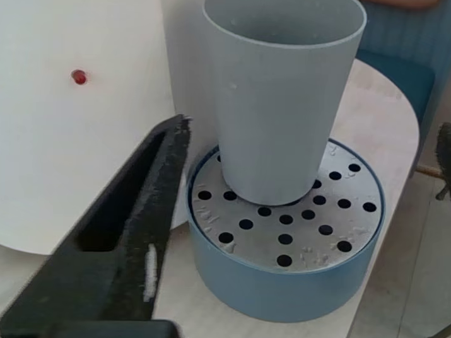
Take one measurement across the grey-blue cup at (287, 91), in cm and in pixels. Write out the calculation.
True size ≈ 7.0 cm
Endpoints: (211, 67), (338, 108)
Apparent size = √((338 − 211)² + (108 − 67)²) = 133 px
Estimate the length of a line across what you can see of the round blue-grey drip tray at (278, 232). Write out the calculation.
True size ≈ 11.2 cm
Endpoints: (192, 239), (382, 225)
Apparent size = √((382 − 192)² + (239 − 225)²) = 191 px
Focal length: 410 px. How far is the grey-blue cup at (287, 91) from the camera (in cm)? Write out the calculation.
Distance from the camera = focal length × true size / apparent size = 410 × 7.0 / 133 = 21.6 cm
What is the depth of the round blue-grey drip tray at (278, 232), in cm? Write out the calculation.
Distance from the camera = focal length × true size / apparent size = 410 × 11.2 / 191 = 24.0 cm
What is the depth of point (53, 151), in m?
0.207
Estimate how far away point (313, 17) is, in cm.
23.3
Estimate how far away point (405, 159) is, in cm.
37.7
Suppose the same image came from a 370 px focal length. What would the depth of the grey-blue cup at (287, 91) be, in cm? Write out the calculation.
Distance from the camera = focal length × true size / apparent size = 370 × 7.0 / 133 = 19.5 cm
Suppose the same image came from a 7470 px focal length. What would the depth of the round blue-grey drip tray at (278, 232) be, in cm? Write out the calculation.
Distance from the camera = focal length × true size / apparent size = 7470 × 11.2 / 191 = 438.0 cm
